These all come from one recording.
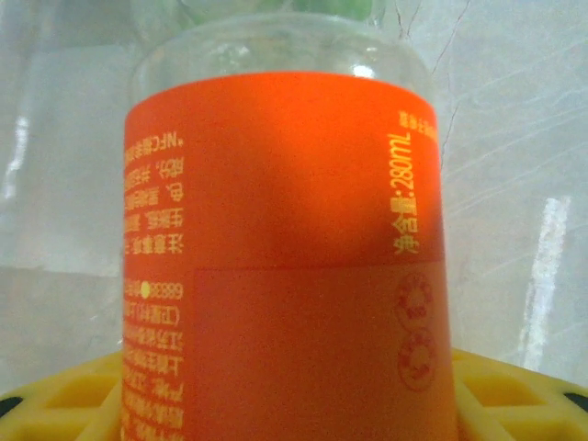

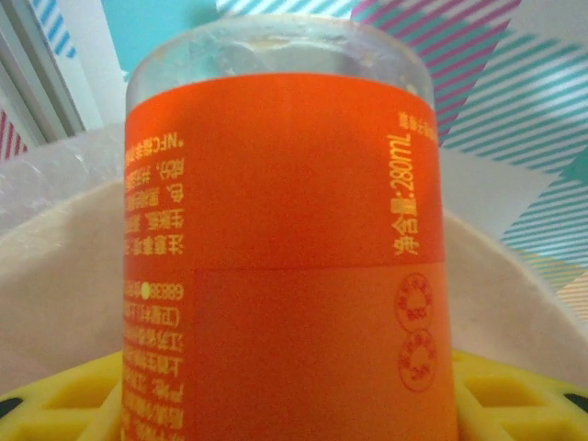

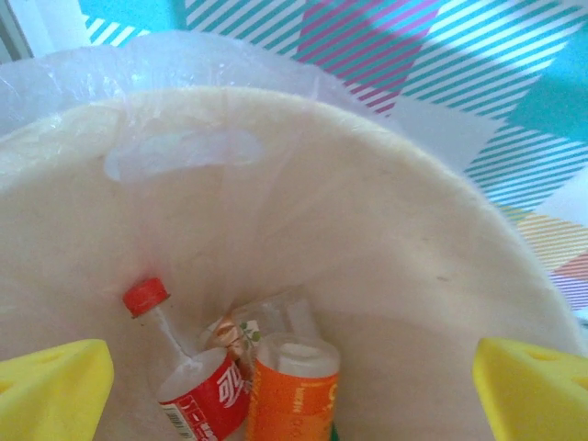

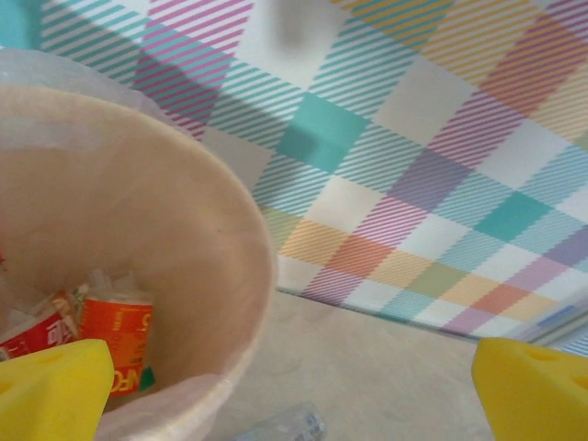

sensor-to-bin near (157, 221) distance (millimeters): 347
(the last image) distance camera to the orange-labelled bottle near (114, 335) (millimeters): 301
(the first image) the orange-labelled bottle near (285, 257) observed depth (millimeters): 51
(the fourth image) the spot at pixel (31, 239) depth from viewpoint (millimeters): 346
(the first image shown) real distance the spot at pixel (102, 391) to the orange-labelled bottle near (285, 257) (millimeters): 49
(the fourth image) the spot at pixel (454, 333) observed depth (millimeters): 810
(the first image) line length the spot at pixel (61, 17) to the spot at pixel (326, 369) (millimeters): 175
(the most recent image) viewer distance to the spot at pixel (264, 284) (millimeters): 250
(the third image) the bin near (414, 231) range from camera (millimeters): 193
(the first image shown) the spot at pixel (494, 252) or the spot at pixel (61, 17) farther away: spot at pixel (61, 17)
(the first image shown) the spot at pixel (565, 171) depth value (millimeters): 99
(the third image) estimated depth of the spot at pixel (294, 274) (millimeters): 291
